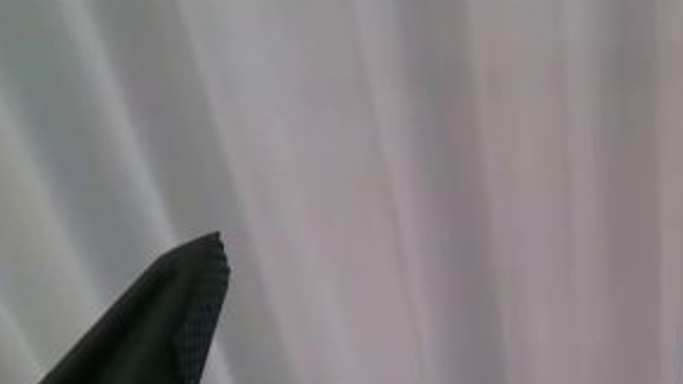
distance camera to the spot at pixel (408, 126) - 101.2 centimeters
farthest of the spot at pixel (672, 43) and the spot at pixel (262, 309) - The spot at pixel (262, 309)
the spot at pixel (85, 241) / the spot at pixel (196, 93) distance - 29.6 centimeters
